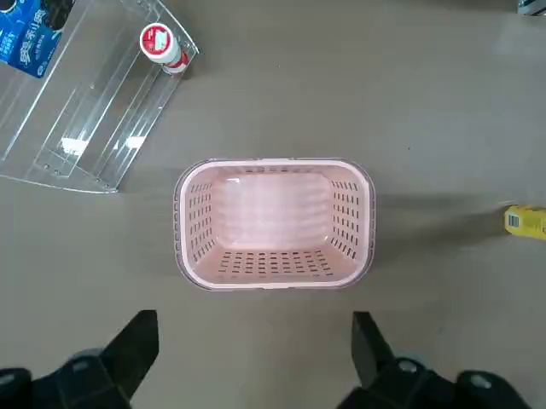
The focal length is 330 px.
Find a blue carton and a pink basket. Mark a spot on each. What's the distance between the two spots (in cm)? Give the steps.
Blue carton: pixel (31, 23), depth ≈ 38.0 cm
Pink basket: pixel (262, 223), depth ≈ 66.6 cm
Offset across the image ≈ 35.4 cm
Depth offset = 66.6 - 38.0 = 28.6 cm
Straight-line distance = √(offset across the image² + depth offset²) = √(35.4² + 28.6²) = 45.5 cm
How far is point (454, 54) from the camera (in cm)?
64.5
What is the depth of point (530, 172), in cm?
68.0
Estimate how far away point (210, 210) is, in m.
0.641
